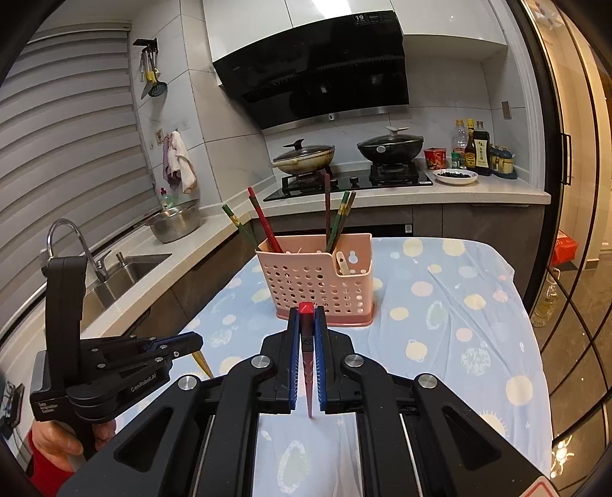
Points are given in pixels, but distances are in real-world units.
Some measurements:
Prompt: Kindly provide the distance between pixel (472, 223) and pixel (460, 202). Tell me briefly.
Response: It's about 105 millimetres.

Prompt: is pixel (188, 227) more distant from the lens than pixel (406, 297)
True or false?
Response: True.

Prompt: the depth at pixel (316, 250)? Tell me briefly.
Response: It's about 411 millimetres away.

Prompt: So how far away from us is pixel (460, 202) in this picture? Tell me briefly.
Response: Estimated at 716 millimetres.

